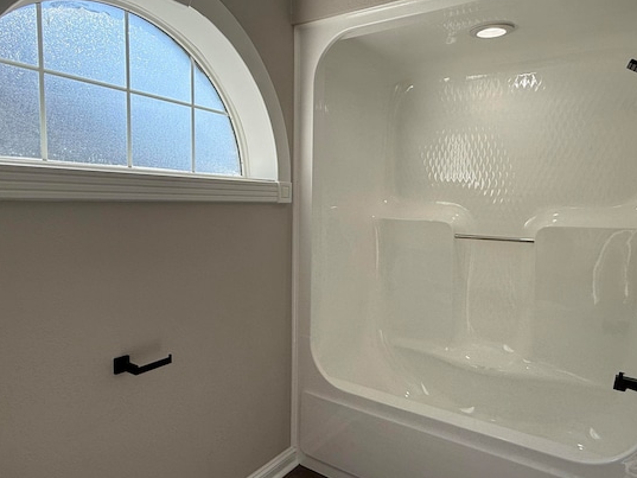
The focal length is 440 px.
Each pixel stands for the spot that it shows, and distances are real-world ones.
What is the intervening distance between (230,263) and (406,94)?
1418 millimetres

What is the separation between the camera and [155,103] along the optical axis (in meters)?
1.60

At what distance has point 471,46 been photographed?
200 centimetres

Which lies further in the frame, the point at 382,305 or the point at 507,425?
the point at 382,305

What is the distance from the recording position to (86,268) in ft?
4.04

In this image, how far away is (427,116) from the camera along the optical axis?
2.36 metres

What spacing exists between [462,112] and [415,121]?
25cm

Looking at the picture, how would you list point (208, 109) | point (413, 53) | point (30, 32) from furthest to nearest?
point (413, 53) → point (208, 109) → point (30, 32)

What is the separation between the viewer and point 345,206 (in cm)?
220

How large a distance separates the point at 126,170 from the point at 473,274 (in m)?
1.70

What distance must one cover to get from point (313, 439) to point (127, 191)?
135 cm

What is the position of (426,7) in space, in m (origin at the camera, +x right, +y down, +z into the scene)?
(0.39, -0.83, 1.58)

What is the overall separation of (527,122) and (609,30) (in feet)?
1.52

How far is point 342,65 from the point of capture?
80.5 inches

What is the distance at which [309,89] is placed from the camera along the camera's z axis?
6.25ft

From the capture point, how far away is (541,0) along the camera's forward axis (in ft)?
4.91

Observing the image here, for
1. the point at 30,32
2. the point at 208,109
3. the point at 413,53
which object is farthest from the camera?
the point at 413,53

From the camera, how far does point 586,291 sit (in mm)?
1944

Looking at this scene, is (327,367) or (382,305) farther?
(382,305)

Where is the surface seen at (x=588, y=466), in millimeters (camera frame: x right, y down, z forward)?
(818, 689, 1317)

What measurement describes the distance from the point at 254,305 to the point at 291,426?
66cm

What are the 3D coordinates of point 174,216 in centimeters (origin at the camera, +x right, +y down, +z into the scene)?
(-48, -7, 146)
